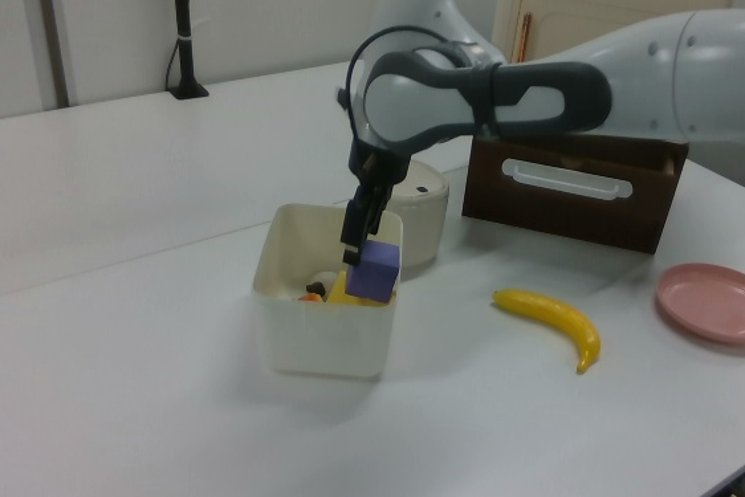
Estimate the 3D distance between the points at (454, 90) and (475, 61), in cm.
9.5
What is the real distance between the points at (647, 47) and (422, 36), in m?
0.266
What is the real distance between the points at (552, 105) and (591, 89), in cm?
3.7
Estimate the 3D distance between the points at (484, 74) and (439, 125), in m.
0.068
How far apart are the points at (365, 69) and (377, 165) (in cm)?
11.3
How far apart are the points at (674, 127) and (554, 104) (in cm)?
10.2
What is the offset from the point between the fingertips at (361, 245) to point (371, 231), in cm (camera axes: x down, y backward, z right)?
-2.0, -2.9, 1.3
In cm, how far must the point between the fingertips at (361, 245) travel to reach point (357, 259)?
4.5
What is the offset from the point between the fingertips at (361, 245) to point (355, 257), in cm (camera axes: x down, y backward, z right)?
1.5, 5.1, -0.4
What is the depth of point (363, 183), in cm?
97.3
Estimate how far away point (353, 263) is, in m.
1.025
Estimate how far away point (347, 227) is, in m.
0.974
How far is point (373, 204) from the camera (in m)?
0.988
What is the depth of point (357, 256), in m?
1.025
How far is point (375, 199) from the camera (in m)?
0.992
